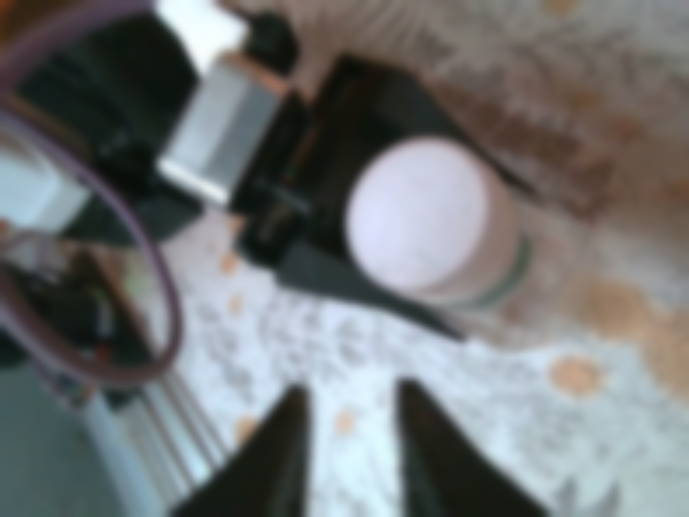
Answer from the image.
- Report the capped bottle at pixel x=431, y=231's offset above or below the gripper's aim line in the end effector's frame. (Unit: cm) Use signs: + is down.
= -3.5
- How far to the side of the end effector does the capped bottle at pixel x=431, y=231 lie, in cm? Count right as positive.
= +1.7
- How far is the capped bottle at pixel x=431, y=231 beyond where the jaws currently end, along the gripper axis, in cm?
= 1.8
